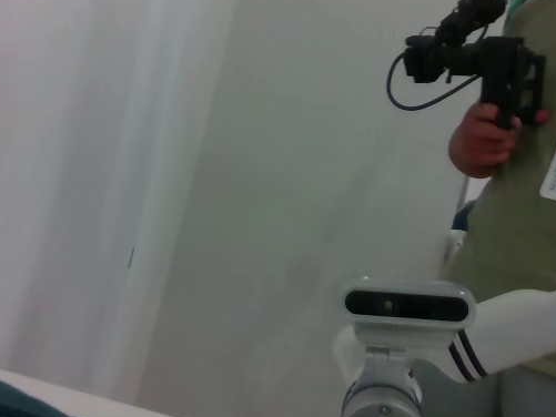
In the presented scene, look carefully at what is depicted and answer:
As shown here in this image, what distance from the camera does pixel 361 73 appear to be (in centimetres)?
169.7

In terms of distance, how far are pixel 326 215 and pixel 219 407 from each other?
0.559 m

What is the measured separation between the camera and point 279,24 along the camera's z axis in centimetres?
169.3

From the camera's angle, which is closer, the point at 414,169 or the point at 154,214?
the point at 154,214

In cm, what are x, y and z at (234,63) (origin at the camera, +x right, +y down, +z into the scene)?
(-10.8, -36.2, 169.5)

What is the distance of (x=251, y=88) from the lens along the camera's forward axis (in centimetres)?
169.7

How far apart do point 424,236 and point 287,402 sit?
0.541m

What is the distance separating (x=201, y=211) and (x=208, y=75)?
0.340 m

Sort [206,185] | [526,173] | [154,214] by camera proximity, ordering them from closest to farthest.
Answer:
[526,173], [154,214], [206,185]

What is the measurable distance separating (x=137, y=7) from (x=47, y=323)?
0.502m

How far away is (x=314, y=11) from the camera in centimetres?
169.4

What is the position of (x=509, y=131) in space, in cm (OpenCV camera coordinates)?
(28.7, -9.6, 85.6)

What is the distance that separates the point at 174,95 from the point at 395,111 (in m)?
0.603

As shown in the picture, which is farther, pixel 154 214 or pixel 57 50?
pixel 154 214

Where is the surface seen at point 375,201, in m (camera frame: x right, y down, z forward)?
(0.245, -0.018, 1.704)

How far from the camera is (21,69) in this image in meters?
0.758

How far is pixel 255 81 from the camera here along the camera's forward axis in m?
1.697

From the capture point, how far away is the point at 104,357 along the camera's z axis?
1.346 m

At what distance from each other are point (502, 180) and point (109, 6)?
0.598m

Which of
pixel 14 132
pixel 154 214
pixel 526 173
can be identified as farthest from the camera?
pixel 154 214

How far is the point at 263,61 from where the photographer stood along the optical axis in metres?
1.696

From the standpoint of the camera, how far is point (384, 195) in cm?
170.4

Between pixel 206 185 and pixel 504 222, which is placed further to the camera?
pixel 206 185
